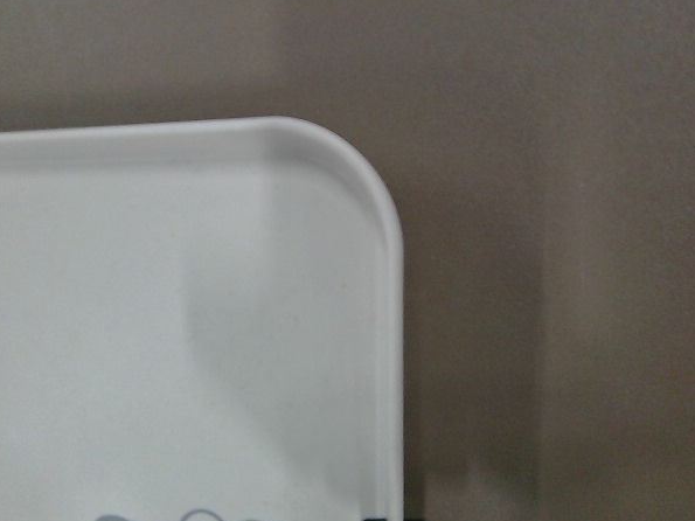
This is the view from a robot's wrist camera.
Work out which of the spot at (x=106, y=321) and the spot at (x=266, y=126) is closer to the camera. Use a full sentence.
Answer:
In the depth comparison of the spot at (x=106, y=321) and the spot at (x=266, y=126), the closer one is the spot at (x=266, y=126).
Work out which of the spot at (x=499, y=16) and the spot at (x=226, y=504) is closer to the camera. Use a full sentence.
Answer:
In the depth comparison of the spot at (x=499, y=16) and the spot at (x=226, y=504), the closer one is the spot at (x=499, y=16).
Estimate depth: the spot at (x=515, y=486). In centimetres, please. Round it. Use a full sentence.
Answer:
Looking through the camera, the spot at (x=515, y=486) is about 16 cm away.
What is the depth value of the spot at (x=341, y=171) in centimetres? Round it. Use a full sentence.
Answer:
In camera coordinates, the spot at (x=341, y=171) has a depth of 16 cm.
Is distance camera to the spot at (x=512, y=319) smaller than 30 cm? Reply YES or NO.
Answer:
YES
